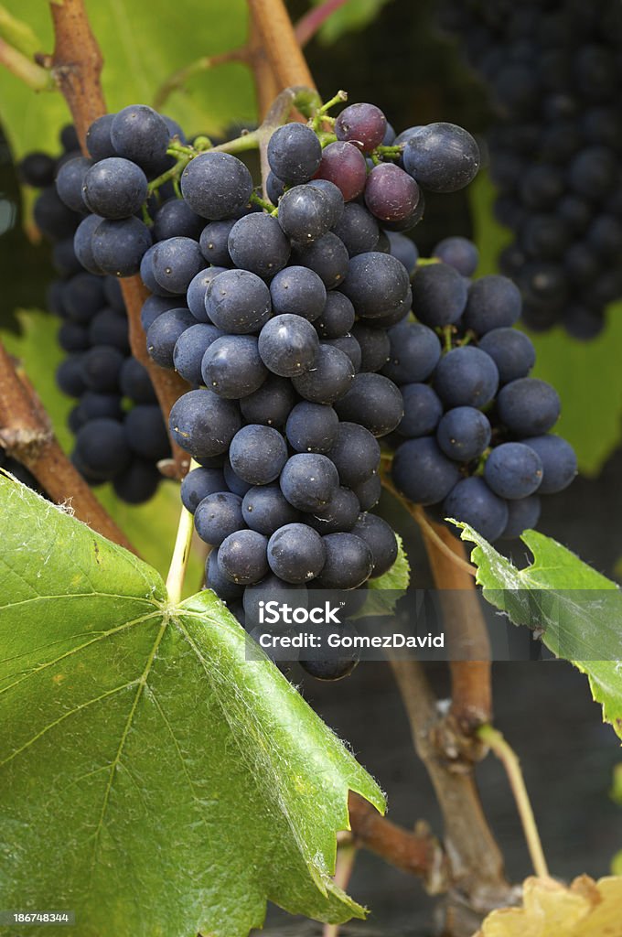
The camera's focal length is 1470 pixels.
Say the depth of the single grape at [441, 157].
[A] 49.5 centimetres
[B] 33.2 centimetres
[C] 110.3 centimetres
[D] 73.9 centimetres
[B]

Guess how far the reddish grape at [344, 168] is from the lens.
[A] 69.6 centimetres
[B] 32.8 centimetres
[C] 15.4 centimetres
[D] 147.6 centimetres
[B]

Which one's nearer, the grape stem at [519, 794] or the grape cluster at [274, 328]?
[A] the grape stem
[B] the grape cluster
[B]

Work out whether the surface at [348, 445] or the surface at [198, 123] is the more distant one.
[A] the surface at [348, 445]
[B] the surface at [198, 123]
[B]

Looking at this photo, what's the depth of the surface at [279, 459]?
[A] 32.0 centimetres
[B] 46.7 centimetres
[A]

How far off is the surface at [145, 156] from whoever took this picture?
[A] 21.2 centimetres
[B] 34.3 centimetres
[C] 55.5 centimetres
[B]

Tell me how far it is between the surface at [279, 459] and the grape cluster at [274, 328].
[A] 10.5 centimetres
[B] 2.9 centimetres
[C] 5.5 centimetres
[B]

